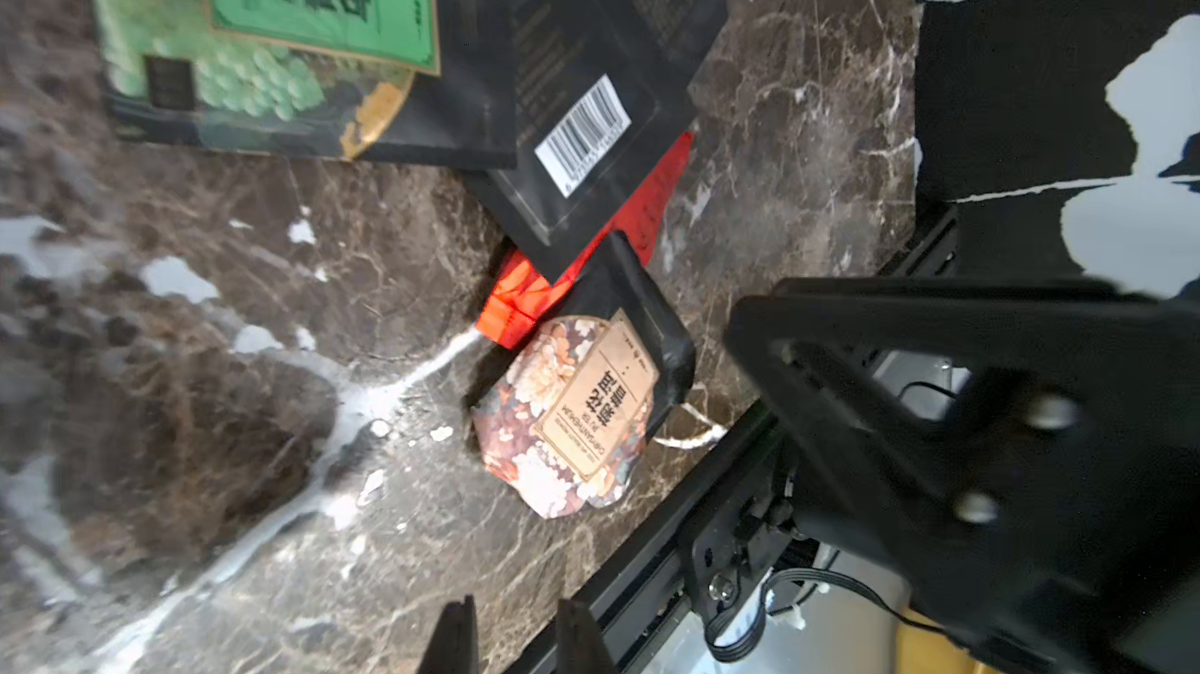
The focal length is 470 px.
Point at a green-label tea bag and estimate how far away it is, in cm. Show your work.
Position in the image: (348, 3)
Opposite edges: (211, 13), (435, 13)
Size in the image = 435 − 211 = 224 px
Real size ≈ 4.9 cm
Distance from the camera = focal length × real size / size in the image = 470 × 4.9 / 224 = 10.3 cm
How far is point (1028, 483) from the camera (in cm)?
7.5
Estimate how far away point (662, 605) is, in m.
0.228
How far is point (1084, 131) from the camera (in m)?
0.340
